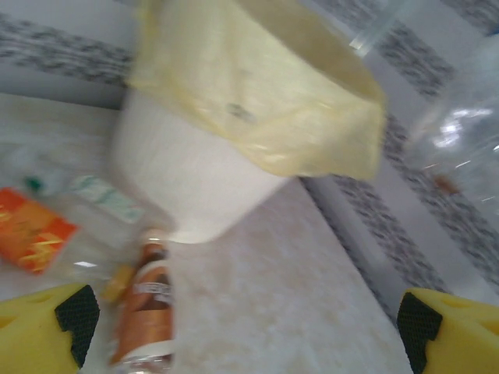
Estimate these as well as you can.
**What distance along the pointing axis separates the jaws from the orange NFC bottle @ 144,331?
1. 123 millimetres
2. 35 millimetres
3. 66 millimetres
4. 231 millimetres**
1. 123 millimetres

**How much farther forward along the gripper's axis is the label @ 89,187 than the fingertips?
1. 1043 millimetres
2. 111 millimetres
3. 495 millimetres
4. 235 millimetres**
4. 235 millimetres

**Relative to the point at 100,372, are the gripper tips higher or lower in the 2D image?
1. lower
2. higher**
2. higher

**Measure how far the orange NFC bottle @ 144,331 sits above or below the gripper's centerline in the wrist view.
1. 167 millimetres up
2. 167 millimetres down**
2. 167 millimetres down

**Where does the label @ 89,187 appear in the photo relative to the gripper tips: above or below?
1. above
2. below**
1. above

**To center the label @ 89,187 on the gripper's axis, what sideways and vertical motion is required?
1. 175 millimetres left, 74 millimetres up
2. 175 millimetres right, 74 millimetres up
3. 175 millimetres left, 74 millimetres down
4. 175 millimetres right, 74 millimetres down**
3. 175 millimetres left, 74 millimetres down

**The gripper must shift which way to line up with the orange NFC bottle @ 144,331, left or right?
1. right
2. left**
2. left

